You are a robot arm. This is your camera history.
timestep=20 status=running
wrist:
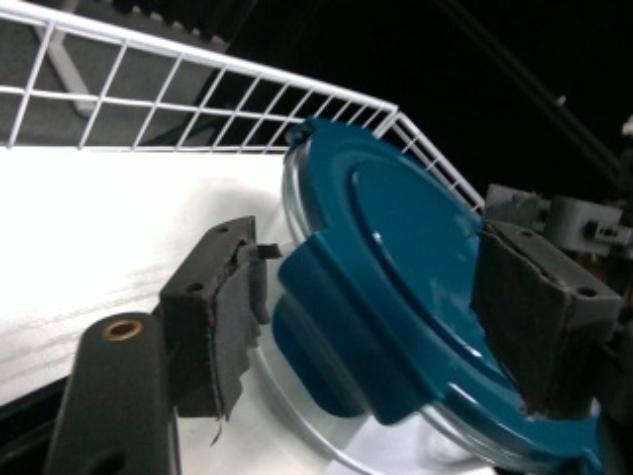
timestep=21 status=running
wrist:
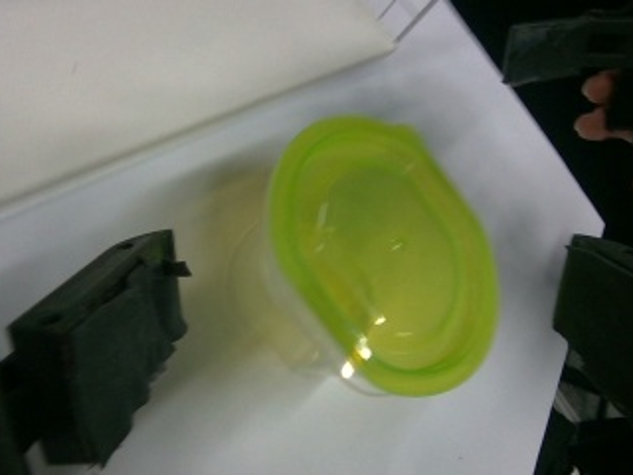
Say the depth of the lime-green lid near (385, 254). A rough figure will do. 15 centimetres
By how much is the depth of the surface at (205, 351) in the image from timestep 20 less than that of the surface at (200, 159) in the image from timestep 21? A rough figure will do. 12 centimetres
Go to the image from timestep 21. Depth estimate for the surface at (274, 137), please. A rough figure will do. 23 centimetres
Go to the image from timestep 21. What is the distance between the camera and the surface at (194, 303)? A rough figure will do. 17 centimetres
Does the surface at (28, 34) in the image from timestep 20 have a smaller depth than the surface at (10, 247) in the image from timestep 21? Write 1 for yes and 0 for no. 0
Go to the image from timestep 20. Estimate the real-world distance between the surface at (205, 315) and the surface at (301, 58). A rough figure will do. 137 centimetres
